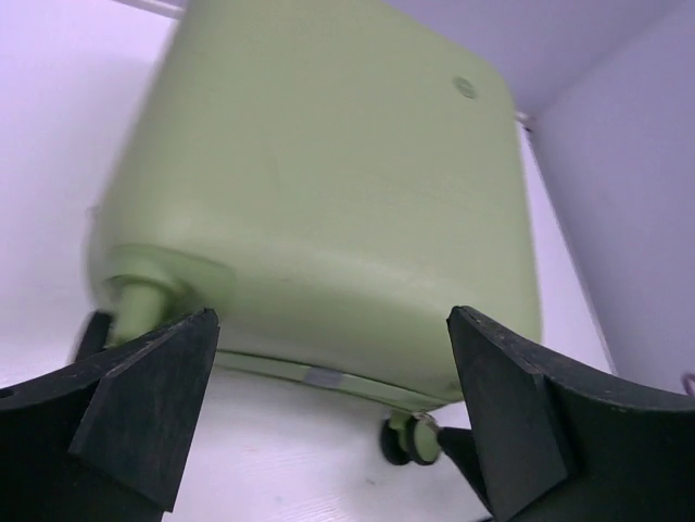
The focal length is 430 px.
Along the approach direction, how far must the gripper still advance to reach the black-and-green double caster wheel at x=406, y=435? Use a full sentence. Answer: Along the gripper's pointing direction, the black-and-green double caster wheel at x=406, y=435 lies ahead of the fingertips by 5.9 centimetres.
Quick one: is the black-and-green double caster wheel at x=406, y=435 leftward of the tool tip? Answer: no
